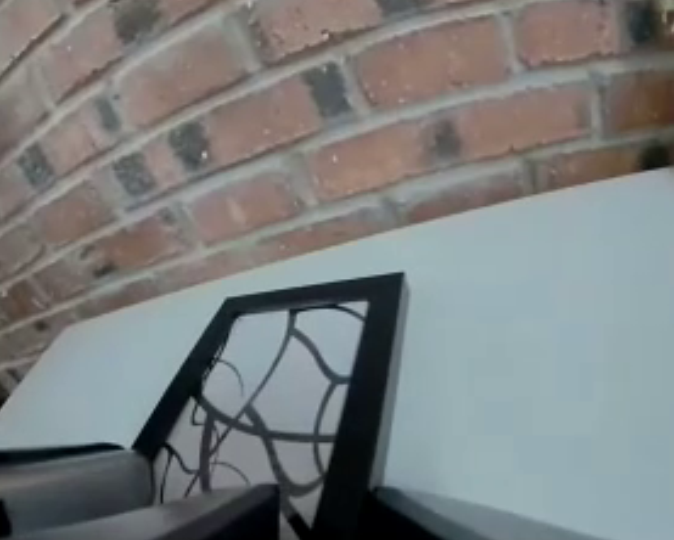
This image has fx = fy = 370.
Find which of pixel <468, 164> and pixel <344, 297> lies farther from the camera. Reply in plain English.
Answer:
That would be pixel <468, 164>.
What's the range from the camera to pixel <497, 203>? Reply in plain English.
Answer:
The depth is 291 millimeters.
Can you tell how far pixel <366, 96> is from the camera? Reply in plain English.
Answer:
Somewhere near 258 millimeters.
